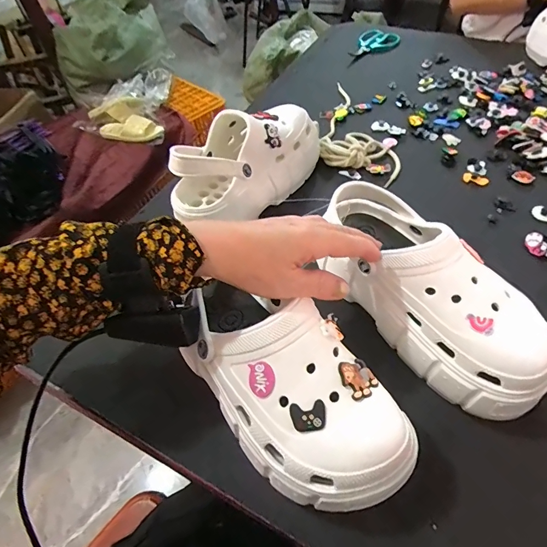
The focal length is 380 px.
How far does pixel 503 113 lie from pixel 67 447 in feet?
4.542

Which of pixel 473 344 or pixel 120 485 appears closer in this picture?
pixel 473 344

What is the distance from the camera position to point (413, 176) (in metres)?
0.545

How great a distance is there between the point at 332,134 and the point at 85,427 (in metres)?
1.128

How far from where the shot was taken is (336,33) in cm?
85.0

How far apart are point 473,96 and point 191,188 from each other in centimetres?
53.6

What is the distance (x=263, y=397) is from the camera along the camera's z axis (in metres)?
0.278

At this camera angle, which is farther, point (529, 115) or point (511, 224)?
point (529, 115)

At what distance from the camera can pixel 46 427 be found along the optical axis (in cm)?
120.4

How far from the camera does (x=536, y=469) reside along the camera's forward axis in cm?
30.7

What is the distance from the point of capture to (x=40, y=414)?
1220 mm

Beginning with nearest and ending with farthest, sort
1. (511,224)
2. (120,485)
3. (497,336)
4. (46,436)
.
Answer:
(497,336), (511,224), (120,485), (46,436)

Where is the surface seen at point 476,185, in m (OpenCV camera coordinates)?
(0.287, -0.124, 0.532)

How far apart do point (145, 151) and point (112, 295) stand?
1338 millimetres

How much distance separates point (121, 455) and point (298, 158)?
1.033m

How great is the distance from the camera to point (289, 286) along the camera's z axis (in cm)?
27.9

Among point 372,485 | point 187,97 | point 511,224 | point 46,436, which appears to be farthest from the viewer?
point 187,97

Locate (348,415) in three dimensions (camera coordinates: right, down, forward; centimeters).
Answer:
(5.3, 10.0, 26.4)

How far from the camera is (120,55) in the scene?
1.496 meters

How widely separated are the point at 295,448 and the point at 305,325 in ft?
0.283

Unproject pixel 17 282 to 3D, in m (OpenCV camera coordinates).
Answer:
(-0.175, 0.006, 0.257)

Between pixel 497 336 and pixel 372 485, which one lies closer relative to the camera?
pixel 372 485

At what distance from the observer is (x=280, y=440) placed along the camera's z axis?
0.888 feet
